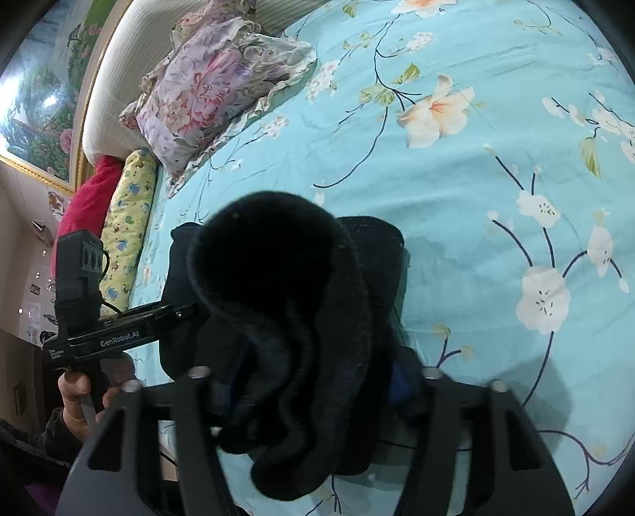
estimated depth of the frilled floral pillow near (206, 87): 0.305 metres
lens-to-spot at (307, 169) distance: 0.212 metres
distance the frilled floral pillow near (206, 87) to the spot at (186, 180): 0.203 metres
the spot at (118, 283) observed depth: 0.505 metres
3D dist the spot at (166, 209) to the spot at (452, 177): 0.572 metres
